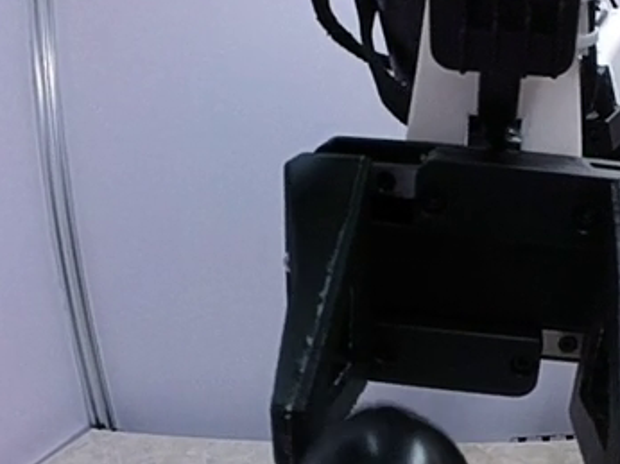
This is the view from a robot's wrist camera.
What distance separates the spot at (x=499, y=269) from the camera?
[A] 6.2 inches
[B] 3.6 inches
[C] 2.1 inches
A
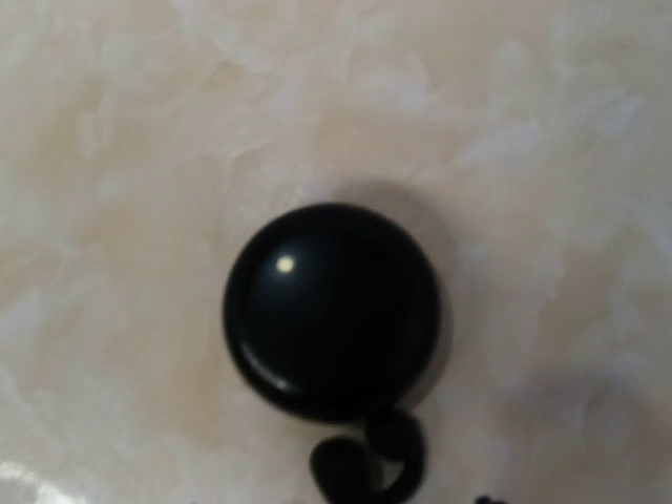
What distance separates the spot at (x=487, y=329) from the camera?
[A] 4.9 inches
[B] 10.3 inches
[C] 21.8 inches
A
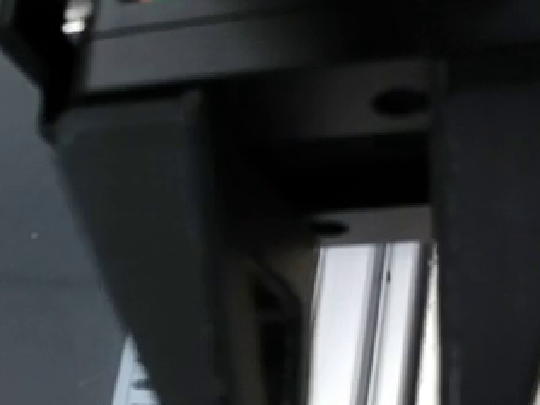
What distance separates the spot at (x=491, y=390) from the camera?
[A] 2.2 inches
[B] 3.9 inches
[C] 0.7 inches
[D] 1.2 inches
B
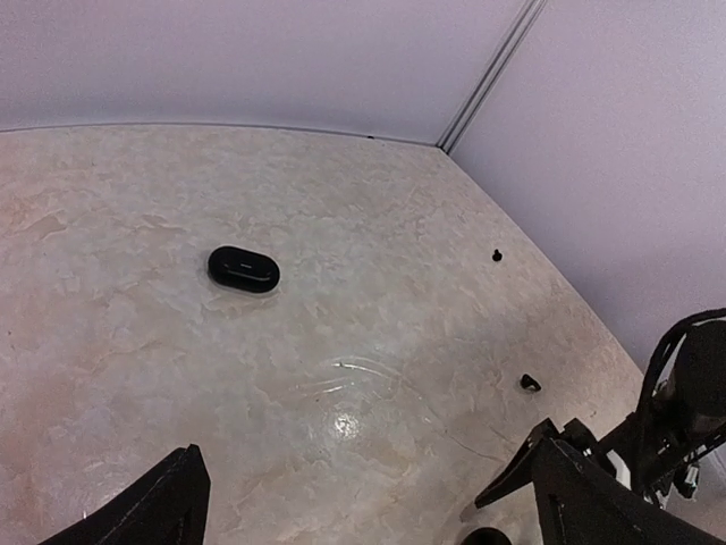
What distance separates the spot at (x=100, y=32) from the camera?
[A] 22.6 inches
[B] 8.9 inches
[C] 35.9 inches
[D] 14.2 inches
D
